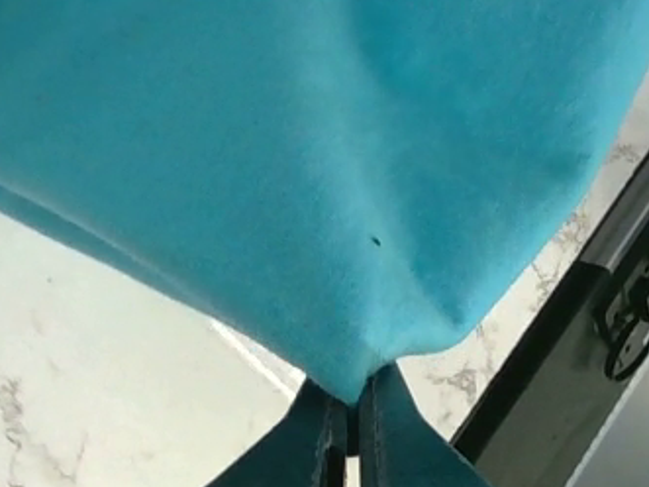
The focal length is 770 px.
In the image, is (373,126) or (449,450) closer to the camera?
(449,450)

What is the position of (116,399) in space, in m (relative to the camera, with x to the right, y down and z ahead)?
(-0.071, 0.054, 0.266)

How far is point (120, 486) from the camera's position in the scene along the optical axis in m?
0.276

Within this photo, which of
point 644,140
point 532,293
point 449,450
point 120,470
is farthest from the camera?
point 644,140

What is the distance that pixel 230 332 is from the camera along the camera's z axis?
291 mm

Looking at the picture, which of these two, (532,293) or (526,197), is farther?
(532,293)

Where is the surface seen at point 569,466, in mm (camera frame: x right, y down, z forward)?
(167, 152, 510)

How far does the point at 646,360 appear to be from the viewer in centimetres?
55.0

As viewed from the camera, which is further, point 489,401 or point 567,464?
point 567,464

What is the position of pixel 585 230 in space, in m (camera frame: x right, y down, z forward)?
(0.154, -0.007, 0.448)

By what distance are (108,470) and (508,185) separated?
0.190 m

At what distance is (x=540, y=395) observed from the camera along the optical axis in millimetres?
459

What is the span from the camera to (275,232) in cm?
14.0

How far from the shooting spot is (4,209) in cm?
21.7

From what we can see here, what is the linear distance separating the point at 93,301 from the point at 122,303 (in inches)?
0.40

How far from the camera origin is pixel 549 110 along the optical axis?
0.149 m

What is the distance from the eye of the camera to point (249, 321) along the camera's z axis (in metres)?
0.139

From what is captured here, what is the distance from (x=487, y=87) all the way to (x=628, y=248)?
1.179 ft

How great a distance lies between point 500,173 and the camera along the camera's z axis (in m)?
0.148

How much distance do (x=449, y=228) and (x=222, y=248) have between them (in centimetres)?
4.2

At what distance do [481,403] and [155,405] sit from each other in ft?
0.708

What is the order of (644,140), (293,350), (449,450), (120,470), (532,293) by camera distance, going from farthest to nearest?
(644,140) > (532,293) > (120,470) > (293,350) > (449,450)

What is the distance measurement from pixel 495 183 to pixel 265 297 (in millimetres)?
49
